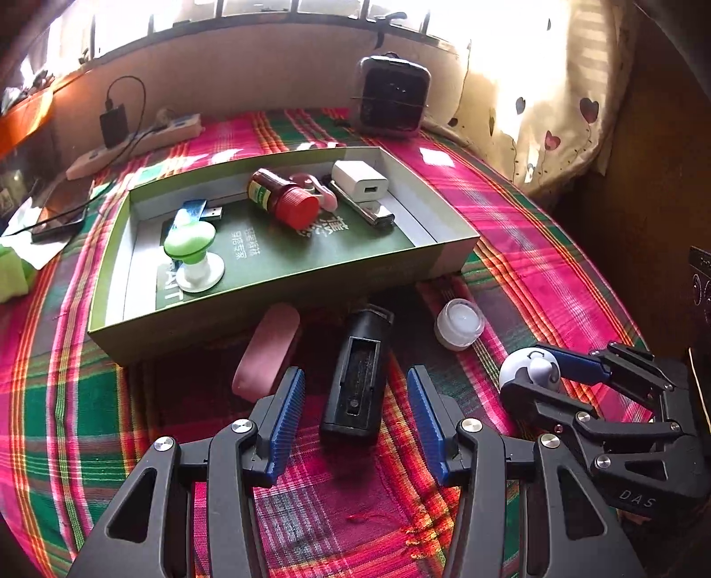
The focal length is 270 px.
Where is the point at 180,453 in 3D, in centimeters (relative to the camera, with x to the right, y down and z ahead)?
(-5.5, 4.8, 6.4)

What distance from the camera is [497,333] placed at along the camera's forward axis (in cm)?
16.9

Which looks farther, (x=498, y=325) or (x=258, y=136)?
(x=258, y=136)

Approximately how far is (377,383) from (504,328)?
11.2 cm

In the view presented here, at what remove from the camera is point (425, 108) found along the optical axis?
1.120 ft

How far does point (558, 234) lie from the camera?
0.953 ft

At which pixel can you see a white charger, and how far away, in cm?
(360, 178), 19.7 cm

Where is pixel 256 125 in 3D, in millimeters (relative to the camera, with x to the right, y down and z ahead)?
(-159, -287, 358)

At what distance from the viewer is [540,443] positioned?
6.1 cm

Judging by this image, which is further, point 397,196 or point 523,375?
point 397,196

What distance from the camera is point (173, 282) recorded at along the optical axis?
15.1 centimetres

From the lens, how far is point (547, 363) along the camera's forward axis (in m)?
0.123

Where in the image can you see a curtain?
(556, 111)

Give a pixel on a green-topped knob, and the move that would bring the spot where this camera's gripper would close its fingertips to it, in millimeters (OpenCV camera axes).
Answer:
[191,249], offset (-89, -64, -1)

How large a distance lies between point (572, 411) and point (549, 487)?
7.2 centimetres

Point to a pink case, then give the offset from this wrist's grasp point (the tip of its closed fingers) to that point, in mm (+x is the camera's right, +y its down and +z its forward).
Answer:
(267, 351), offset (-38, -13, -15)

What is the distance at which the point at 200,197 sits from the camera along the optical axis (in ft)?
0.655

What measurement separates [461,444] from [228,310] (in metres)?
0.112

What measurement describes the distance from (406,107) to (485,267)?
296 mm

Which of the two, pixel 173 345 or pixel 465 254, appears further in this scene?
pixel 465 254

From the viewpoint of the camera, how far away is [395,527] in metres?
0.092

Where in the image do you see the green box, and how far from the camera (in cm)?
(200, 322), 11.7 cm

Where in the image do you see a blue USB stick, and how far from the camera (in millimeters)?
[196,211], 173 millimeters
